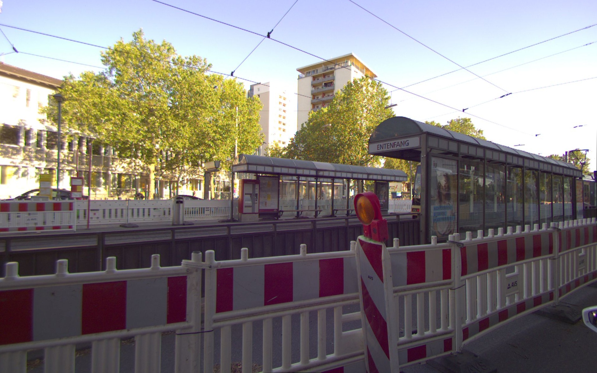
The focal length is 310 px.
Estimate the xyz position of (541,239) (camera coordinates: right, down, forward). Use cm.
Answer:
(295, 60, 374)

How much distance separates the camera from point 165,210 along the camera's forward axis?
1322 cm

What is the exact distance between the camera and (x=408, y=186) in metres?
13.6

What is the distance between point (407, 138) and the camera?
689 centimetres

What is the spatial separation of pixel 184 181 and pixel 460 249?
160 ft

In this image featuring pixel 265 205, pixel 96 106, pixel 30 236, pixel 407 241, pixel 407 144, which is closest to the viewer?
pixel 30 236

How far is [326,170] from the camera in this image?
53.4 ft

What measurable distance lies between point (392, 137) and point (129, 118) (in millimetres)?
33173

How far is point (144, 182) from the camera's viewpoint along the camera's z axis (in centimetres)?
3967

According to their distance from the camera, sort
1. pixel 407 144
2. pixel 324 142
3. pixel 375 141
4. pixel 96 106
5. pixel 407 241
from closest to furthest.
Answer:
pixel 407 241, pixel 407 144, pixel 375 141, pixel 96 106, pixel 324 142

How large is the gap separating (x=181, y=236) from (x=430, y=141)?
26.6 feet

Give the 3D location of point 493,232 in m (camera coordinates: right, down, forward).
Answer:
(1.98, 0.43, 3.14)

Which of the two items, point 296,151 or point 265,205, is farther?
point 296,151

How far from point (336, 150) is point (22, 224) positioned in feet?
119

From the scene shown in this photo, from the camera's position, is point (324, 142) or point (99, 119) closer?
point (99, 119)

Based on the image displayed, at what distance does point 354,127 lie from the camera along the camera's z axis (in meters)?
43.4

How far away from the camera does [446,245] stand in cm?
707

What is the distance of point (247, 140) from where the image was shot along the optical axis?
39027mm

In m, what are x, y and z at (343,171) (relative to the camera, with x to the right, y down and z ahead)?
(2.38, -0.93, 17.03)

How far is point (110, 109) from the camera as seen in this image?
2658 cm

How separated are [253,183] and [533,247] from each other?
1227cm

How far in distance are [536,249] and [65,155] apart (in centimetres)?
4138

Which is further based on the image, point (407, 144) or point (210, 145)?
point (210, 145)
